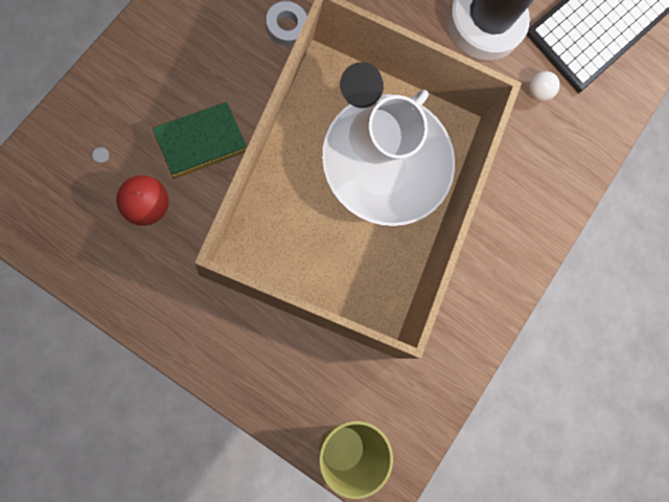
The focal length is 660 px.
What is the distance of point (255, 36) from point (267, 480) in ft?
3.34

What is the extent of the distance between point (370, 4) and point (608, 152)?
0.44m

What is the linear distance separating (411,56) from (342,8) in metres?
0.12

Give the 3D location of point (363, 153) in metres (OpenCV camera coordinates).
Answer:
(0.040, -0.135, 0.909)

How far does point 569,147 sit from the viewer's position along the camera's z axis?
1.02m

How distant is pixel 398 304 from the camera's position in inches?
36.91

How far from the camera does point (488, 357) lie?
949 mm

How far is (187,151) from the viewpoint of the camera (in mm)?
900

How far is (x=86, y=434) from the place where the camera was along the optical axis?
1.48m

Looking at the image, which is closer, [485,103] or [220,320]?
[220,320]

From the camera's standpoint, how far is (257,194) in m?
0.93

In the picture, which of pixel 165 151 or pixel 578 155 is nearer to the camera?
pixel 165 151

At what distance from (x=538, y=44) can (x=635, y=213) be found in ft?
3.07

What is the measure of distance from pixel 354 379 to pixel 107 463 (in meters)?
0.84

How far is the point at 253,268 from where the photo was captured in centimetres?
91.3

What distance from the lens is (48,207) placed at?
885mm

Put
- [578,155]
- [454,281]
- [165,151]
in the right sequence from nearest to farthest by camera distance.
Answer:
[165,151] → [454,281] → [578,155]

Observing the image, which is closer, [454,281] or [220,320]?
[220,320]

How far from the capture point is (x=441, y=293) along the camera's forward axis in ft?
2.72

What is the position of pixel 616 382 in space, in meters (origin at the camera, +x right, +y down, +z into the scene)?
(0.733, 0.341, 1.706)

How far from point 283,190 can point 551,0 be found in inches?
21.50

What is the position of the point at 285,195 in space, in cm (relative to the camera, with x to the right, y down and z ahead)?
(-6.9, -8.0, 93.7)

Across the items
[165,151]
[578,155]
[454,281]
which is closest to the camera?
[165,151]
